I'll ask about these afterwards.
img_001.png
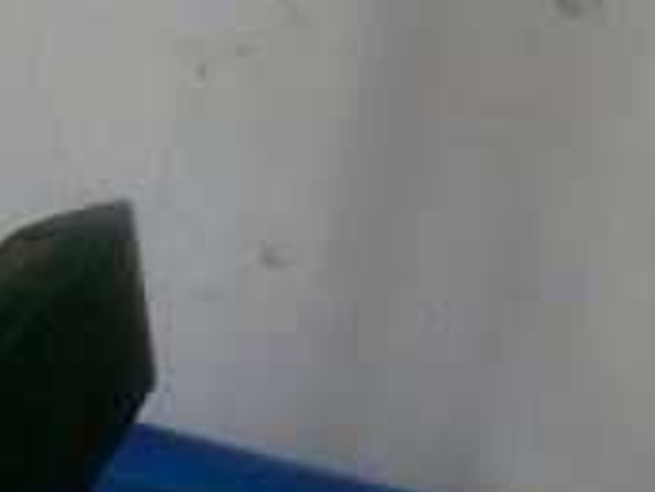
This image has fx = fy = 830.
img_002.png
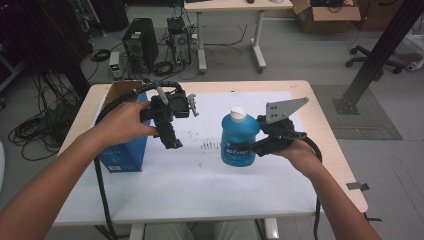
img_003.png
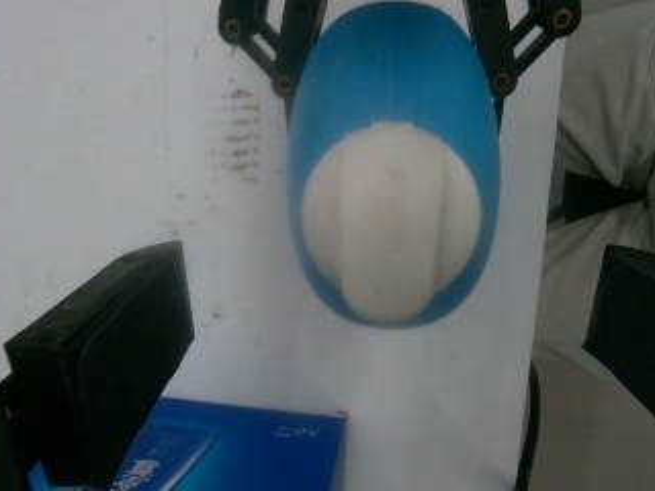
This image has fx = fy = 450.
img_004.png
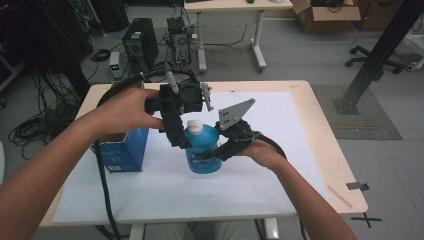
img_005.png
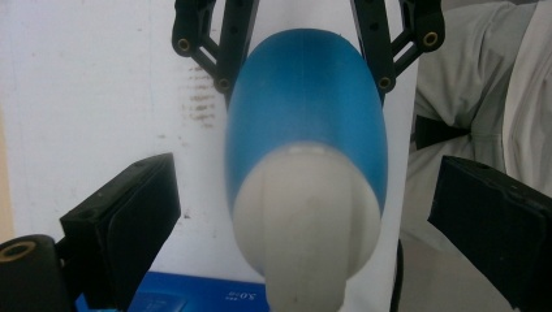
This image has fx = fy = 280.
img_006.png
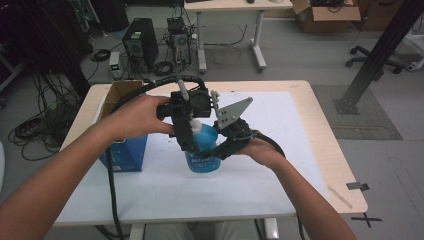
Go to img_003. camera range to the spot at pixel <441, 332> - 35 cm
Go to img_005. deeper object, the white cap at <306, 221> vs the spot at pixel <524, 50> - the spot at pixel <524, 50>
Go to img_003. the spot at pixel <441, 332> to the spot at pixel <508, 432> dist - 10 cm
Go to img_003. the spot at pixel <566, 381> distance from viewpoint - 97 cm
